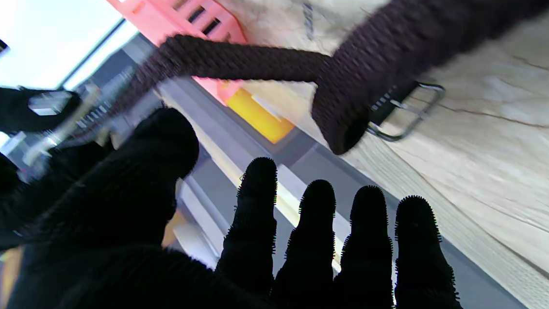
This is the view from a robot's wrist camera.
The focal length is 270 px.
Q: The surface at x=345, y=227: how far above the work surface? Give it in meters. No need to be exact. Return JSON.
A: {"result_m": 0.09}
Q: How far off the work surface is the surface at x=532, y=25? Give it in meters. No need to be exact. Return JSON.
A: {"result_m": 0.00}
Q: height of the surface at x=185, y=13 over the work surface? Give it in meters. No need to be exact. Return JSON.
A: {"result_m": 0.04}
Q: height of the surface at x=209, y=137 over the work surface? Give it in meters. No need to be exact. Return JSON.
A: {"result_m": 0.15}
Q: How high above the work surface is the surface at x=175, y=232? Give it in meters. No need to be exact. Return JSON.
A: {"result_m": 0.32}
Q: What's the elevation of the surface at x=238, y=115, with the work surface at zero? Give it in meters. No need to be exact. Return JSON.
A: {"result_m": 0.06}
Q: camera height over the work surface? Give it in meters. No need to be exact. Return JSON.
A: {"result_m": 0.10}
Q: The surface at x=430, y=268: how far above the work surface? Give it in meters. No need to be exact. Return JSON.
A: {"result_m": 0.09}
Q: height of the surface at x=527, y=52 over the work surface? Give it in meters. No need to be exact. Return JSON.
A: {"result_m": 0.00}
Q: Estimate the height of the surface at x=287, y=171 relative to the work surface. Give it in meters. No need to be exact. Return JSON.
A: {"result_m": 0.09}
